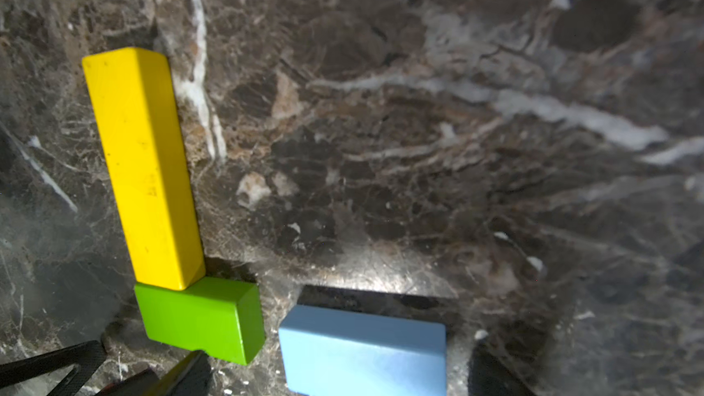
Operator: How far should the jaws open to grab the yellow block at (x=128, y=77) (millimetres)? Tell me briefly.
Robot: Roughly 32 millimeters.
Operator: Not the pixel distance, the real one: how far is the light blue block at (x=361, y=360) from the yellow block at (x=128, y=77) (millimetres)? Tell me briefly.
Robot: Around 124 millimeters, point to point.
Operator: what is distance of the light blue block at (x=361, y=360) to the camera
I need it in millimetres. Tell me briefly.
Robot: Around 95 millimeters.
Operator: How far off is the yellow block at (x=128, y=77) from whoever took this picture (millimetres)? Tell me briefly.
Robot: Somewhere near 98 millimeters.
